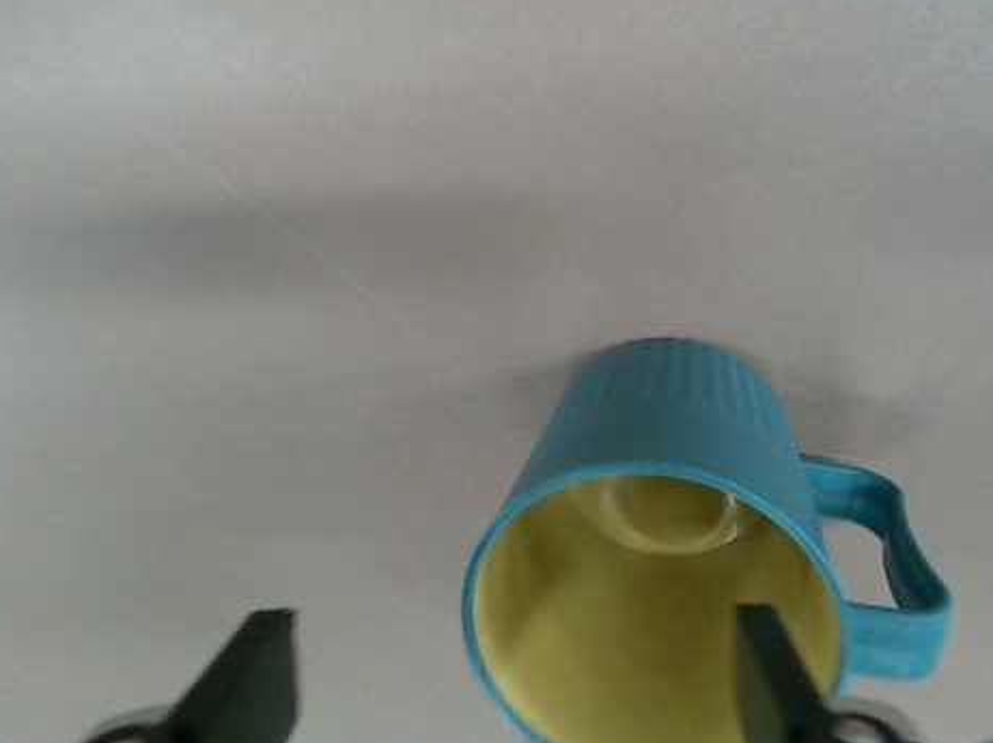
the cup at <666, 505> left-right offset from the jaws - Right 1.6 in.
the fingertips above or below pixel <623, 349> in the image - Below.
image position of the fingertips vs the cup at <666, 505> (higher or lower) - Lower.
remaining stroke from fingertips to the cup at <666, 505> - 3.7 in.
